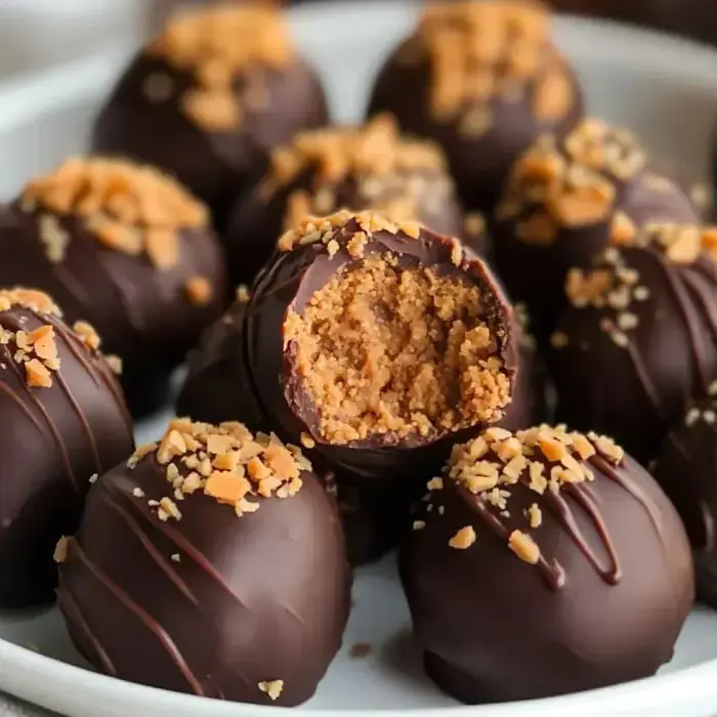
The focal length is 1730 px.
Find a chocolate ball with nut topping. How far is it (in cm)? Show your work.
Pixel: (210, 568)
Opposite edges: (79, 530), (347, 609)
Size in the image = sqrt((347 - 79)**2 + (609 - 530)**2) = 279 px
Real size ~ 3.0 cm
Depth = focal length * real size / size in the image = 1730 * 3.0 / 279 = 18.6 cm
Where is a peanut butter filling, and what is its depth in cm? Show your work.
Pixel: (397, 353)
Opposite edges: (285, 331), (506, 376)
Size in the image = sqrt((506 - 285)**2 + (376 - 331)**2) = 226 px
Real size ~ 2.6 cm
Depth = focal length * real size / size in the image = 1730 * 2.6 / 226 = 19.9 cm
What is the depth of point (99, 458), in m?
0.20
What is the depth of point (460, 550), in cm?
19.1
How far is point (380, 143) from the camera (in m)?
0.26
